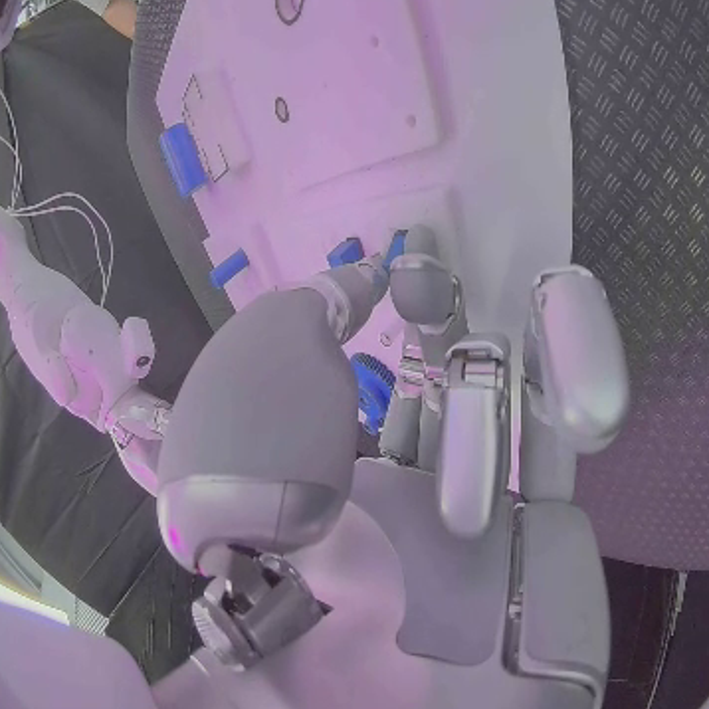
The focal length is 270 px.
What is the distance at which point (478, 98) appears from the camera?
75 millimetres

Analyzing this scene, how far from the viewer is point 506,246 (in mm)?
102

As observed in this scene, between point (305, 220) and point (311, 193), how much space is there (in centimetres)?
2.0

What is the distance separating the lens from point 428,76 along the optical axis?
7.8cm

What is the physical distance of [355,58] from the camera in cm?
8.7

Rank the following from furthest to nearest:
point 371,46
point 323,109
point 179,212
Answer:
1. point 179,212
2. point 323,109
3. point 371,46

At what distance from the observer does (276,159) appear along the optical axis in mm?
155

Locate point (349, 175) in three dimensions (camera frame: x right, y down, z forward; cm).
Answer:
(-0.4, -7.7, 13.1)

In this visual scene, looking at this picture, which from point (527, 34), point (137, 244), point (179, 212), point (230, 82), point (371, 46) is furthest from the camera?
point (137, 244)

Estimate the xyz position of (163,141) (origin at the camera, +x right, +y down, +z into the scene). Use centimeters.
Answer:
(-19.9, -16.4, 19.6)

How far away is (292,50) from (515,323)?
0.17 m

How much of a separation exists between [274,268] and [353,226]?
11.3 centimetres

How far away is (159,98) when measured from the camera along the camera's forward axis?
0.726 ft

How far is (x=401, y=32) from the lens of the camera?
71mm

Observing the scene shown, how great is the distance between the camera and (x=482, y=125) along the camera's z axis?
3.16 inches

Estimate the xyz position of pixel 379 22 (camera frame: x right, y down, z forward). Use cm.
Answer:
(0.8, -10.6, 7.2)

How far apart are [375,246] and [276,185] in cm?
8.9

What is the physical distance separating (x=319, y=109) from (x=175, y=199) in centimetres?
38.5

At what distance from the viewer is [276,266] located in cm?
23.1

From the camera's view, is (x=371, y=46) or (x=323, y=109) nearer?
(x=371, y=46)

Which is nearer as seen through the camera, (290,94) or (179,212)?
(290,94)

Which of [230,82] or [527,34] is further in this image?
[230,82]

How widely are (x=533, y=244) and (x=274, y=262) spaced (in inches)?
8.06
